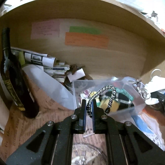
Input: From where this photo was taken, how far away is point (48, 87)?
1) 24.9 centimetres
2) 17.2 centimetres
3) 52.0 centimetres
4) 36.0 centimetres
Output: 1) 24.9 centimetres
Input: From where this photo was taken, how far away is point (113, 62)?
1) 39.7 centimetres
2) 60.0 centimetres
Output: 1) 39.7 centimetres
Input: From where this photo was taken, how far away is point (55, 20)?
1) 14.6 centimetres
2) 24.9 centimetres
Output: 2) 24.9 centimetres
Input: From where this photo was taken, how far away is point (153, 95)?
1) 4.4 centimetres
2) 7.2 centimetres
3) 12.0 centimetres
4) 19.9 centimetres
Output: 3) 12.0 centimetres
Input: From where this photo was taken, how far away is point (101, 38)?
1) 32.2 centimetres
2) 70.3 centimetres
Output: 1) 32.2 centimetres
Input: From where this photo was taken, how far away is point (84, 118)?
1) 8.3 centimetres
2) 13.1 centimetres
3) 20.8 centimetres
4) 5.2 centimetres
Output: 1) 8.3 centimetres
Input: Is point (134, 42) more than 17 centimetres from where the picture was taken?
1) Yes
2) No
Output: 1) Yes
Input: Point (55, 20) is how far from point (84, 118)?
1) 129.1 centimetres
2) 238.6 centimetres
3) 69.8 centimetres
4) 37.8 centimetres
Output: 4) 37.8 centimetres
